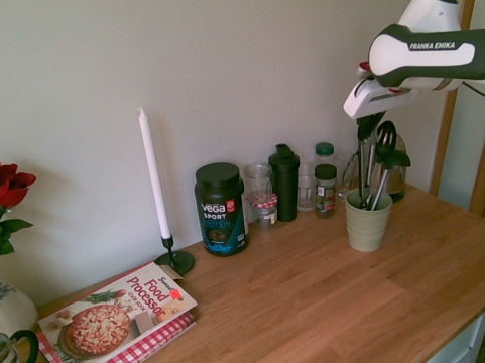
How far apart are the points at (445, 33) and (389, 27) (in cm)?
12.1
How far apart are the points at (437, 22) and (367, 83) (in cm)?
15.8
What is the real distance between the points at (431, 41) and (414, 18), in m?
0.164
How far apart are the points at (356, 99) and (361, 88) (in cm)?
2.4
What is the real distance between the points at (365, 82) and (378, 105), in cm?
8.3
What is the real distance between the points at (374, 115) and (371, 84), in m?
0.105
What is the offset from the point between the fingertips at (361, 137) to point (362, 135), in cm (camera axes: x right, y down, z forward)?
-0.1, -0.2, -1.9
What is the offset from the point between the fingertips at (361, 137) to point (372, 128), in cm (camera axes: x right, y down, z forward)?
2.1, -1.7, -2.8
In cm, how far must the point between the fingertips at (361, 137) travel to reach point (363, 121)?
5.3
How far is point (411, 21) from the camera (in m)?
0.714
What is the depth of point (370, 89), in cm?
78.6
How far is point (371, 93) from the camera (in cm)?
79.4
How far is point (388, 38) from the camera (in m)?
0.643
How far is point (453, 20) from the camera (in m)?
0.680
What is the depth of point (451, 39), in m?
0.547
